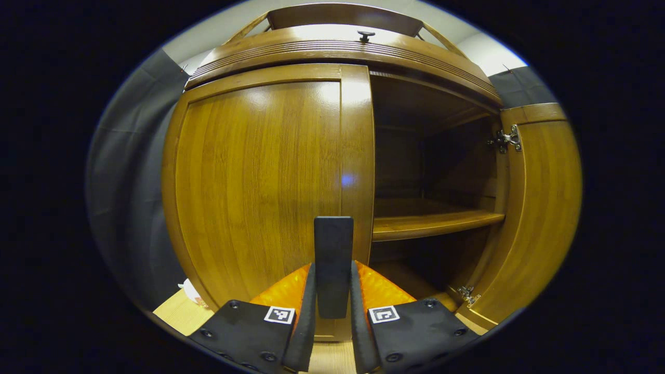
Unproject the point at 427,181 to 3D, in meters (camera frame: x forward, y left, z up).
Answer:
(0.473, -0.306, 0.028)

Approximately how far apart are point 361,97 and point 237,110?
140 millimetres

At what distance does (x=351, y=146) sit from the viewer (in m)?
0.158

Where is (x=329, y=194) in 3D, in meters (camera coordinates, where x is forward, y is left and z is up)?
(0.164, 0.002, -0.005)

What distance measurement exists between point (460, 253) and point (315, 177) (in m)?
0.399

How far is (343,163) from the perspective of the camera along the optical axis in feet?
0.522

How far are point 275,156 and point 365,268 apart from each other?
0.148 meters

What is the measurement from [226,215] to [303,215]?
92 millimetres

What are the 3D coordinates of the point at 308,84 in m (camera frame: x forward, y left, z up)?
(0.149, 0.026, 0.132)

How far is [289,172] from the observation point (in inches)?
6.32

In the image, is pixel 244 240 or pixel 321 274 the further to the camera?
pixel 244 240

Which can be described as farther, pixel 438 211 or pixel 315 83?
pixel 438 211

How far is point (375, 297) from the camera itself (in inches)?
3.17

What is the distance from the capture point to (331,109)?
0.155 meters

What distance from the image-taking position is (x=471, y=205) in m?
0.265

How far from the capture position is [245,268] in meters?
0.169

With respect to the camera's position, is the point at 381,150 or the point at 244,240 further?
the point at 381,150

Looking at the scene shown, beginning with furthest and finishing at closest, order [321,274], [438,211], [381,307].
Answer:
[438,211]
[321,274]
[381,307]

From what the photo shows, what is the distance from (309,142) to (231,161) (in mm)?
88

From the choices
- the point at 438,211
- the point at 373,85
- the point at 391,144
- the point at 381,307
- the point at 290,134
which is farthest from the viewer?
the point at 391,144

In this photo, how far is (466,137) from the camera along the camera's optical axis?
275 millimetres

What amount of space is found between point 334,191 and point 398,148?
418mm

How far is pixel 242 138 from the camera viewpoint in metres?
0.153
